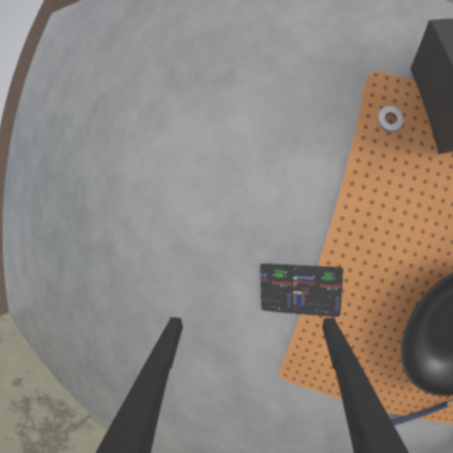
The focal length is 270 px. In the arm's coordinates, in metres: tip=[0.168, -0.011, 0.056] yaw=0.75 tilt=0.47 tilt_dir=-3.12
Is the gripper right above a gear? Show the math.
Gear: at (393, 112)
Where the gripper would land: (294, 272)
Offset right in the image ≈ 0.095 m
Offset up in the image ≈ 0.158 m
Image right, in the arm's axes = (cos(yaw), sin(yaw)) = (cos(0.75), sin(0.75)) = (0.732, 0.682)
Image up, in the arm's axes = (-sin(yaw), cos(yaw)) = (-0.682, 0.732)
Move = offset right × image right + offset up × image up = 0.095 × (0.732, 0.682) + 0.158 × (-0.682, 0.732) = (-0.038, 0.180) m
Goal = tip + move = (0.168, -0.011) + (-0.038, 0.180) = (0.130, 0.169) m
Distance to move = √((-0.038)² + 0.180²) = 0.184 m
Lined up (within 0.02 m)? 0.184 ≥ 0.02, so no
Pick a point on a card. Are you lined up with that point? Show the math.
Card: at (301, 289)
Where the gripper would land: (294, 272)
Offset right in the image ≈ 0.009 m
Offset up in the image ≈ -0.017 m
Image right, in the arm's axes = (cos(yaw), sin(yaw)) = (cos(0.75), sin(0.75)) = (0.732, 0.682)
Image up, in the arm's axes = (-sin(yaw), cos(yaw)) = (-0.682, 0.732)
Move = offset right × image right + offset up × image up = 0.009 × (0.732, 0.682) + (-0.017) × (-0.682, 0.732) = (0.018, -0.006) m
Goal = tip + move = (0.168, -0.011) + (0.018, -0.006) = (0.186, -0.017) m
Distance to move = √(0.018² + (-0.006)²) = 0.019 m
Lined up (within 0.02 m)? 0.019 < 0.02, so yes
